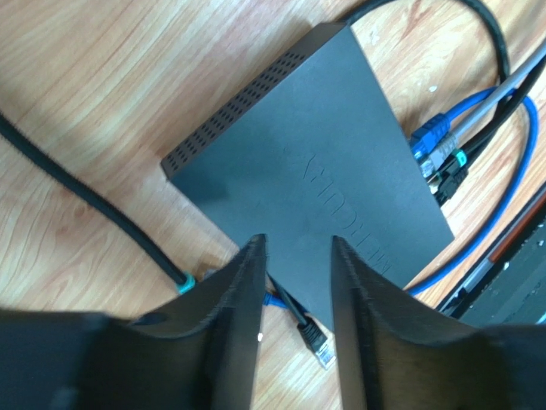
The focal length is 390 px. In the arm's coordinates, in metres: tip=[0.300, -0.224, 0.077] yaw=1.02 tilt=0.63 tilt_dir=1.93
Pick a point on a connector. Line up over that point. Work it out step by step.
Connector: at (429, 143)
Where the gripper would land: (266, 211)
Gap right in the picture ≈ 0.102 m
Gap up in the picture ≈ 0.021 m
Picture right, in the arm's axes = (cos(yaw), sin(yaw)) = (cos(1.02), sin(1.02)) = (0.523, 0.852)
Picture up, in the arm's axes = (-sin(yaw), cos(yaw)) = (-0.852, 0.523)
Move = gap right × picture right + gap up × picture up = 0.102 × (0.523, 0.852) + 0.021 × (-0.852, 0.523) = (0.035, 0.098) m
Target = tip + move = (0.300, -0.224) + (0.035, 0.098) = (0.335, -0.126) m
Distance to move = √(0.035² + 0.098²) = 0.104 m
Lined up already (within 0.02 m)? 0.104 ≥ 0.02, so no
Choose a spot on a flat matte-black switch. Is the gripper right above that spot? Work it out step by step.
Flat matte-black switch: at (316, 177)
Where the gripper would land: (266, 211)
Gap right in the picture ≈ 0.026 m
Gap up in the picture ≈ 0.013 m
Picture right, in the arm's axes = (cos(yaw), sin(yaw)) = (cos(1.02), sin(1.02)) = (0.523, 0.852)
Picture up, in the arm's axes = (-sin(yaw), cos(yaw)) = (-0.852, 0.523)
Move = gap right × picture right + gap up × picture up = 0.026 × (0.523, 0.852) + 0.013 × (-0.852, 0.523) = (0.003, 0.029) m
Target = tip + move = (0.300, -0.224) + (0.003, 0.029) = (0.303, -0.195) m
Distance to move = √(0.003² + 0.029²) = 0.029 m
Lined up (within 0.02 m)? 0.029 ≥ 0.02, so no
